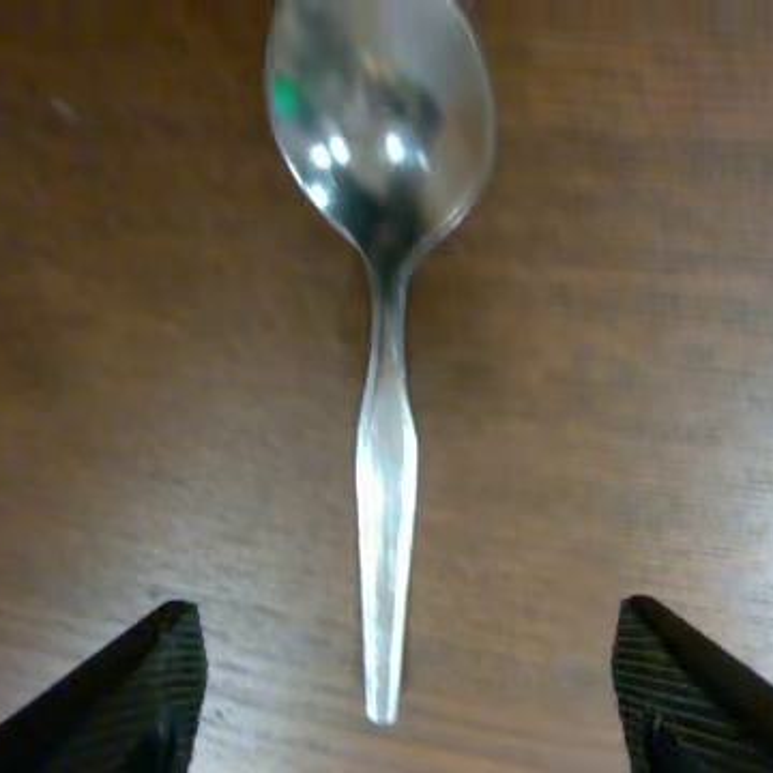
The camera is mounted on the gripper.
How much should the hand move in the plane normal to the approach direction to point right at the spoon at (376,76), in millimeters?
Left 4 millimeters / up 69 millimeters.
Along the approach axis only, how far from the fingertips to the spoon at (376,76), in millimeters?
22 millimeters.
